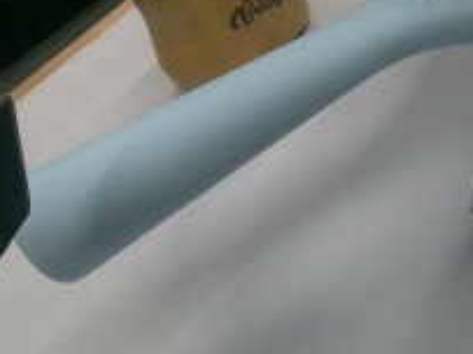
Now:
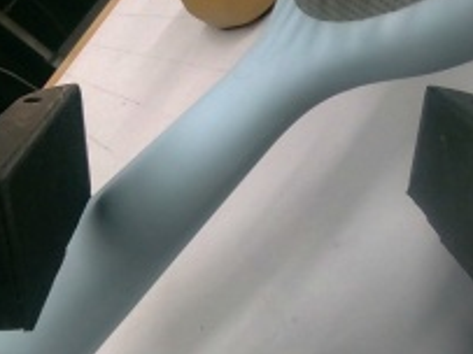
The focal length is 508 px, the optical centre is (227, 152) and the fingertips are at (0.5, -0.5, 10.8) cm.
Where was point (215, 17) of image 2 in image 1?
[187, 81]
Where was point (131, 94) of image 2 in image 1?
[87, 140]
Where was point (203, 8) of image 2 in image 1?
[178, 70]
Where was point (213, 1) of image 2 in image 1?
[189, 65]
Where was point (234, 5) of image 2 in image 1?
[210, 71]
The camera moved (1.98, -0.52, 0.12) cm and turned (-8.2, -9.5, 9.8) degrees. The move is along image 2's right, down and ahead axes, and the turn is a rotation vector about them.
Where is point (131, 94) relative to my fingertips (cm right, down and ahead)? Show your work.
In image 1: (87, 140)
Lens distortion: small
Corrected for the turn = (87, 140) rotated by (8.2, 9.5, -9.8) degrees = (167, 85)
Parallax in x = 167 − 131 = 36 px
Pixels from centre = 167 − 227 = -60 px
Depth = (focal length × move right − pixels from centre × move ahead) / parallax = (508 × 1.98 − (-60) × 0.12) / 36 = (1005.84 − (-7.2)) / 36 = 1013.04 / 36 = 28.1 cm
Right of the camera = (x − centre x) × depth / focal length = (131 − 227) × 28.1 / 508 = -5.3 cm
Down from the camera = (y − centre y) × depth / focal length = (94 − 152) × 28.1 / 508 = -3.2 cm
Offset = (right, down, depth) − fingertips = (-5.3, -3.2, 28.1) − (0.5, -0.5, 10.8) = (-5.8, -2.7, 17.3) cm
Between the fingers? no
